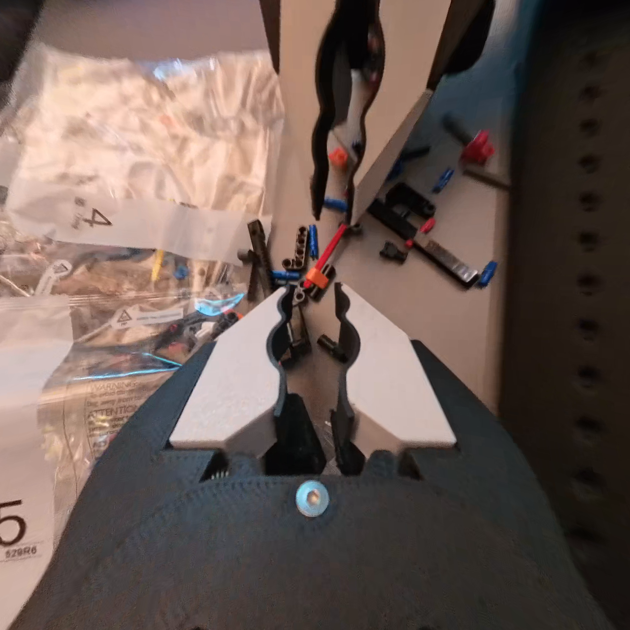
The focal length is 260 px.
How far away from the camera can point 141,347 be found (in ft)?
0.475

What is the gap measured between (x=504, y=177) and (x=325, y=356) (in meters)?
0.155

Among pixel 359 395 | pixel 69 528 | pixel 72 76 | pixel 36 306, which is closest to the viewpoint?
pixel 69 528

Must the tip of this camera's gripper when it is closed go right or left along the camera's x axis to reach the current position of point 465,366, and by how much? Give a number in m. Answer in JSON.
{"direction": "right", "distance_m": 0.084}

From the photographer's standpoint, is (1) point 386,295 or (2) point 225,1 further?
(2) point 225,1

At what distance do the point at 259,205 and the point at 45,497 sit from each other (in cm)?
19.7

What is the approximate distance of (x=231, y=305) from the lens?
0.557ft

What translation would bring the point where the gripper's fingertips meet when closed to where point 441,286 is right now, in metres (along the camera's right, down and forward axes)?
(0.076, -0.002, 0.008)

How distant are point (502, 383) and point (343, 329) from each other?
0.097m

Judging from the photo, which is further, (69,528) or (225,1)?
(225,1)

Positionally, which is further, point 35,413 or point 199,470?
point 35,413

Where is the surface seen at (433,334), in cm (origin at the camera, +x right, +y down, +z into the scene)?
(7.0, 1.1, 15.5)

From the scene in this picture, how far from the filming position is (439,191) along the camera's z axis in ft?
0.562

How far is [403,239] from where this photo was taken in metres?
0.170

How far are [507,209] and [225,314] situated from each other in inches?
7.25

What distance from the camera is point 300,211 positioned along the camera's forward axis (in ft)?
0.620

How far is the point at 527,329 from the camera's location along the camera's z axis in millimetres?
132

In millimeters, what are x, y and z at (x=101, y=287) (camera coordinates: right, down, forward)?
(-138, -18, 170)

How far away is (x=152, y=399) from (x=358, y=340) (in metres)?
0.065

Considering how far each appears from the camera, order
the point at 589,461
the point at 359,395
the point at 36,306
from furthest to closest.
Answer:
the point at 36,306 → the point at 589,461 → the point at 359,395

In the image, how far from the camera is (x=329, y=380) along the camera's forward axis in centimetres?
16.2

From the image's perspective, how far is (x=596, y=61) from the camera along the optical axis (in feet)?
0.474

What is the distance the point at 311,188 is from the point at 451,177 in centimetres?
9.9

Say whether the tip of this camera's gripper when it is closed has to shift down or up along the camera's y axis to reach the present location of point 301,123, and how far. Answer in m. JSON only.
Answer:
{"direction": "up", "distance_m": 0.075}

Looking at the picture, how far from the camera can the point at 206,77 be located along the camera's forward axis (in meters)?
0.198

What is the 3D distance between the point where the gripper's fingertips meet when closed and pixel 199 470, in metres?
0.109

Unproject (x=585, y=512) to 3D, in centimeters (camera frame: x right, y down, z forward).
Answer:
(11.1, 8.1, 10.9)
